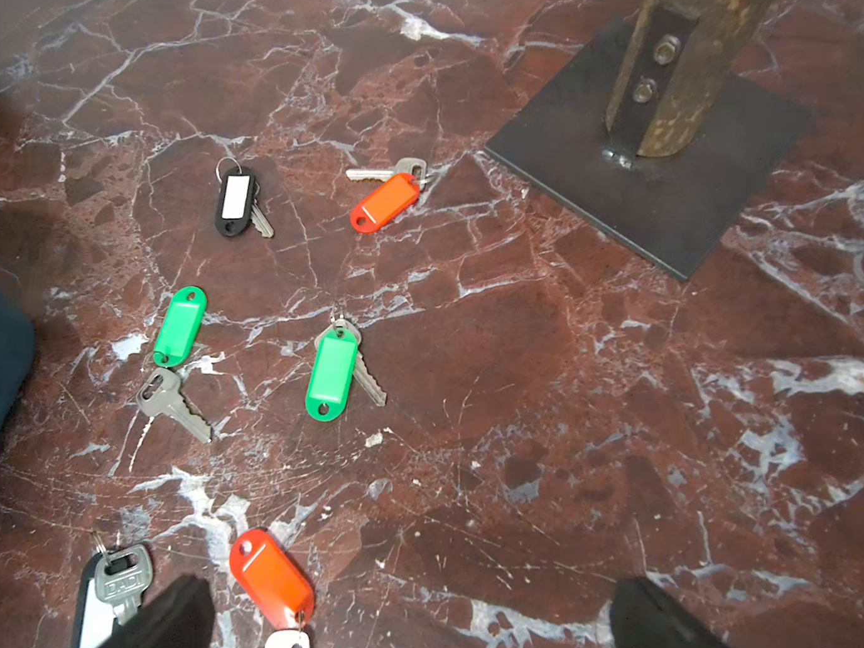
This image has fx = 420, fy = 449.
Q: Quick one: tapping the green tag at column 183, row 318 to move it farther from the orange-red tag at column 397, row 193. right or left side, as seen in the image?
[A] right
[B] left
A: [A]
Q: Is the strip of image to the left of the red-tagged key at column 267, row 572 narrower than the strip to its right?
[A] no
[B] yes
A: [B]
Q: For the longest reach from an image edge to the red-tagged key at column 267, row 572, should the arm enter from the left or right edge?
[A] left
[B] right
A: [B]
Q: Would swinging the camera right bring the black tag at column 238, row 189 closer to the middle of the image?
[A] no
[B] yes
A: [A]
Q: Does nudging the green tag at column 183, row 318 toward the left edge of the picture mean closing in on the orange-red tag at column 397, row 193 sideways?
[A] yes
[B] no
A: [B]
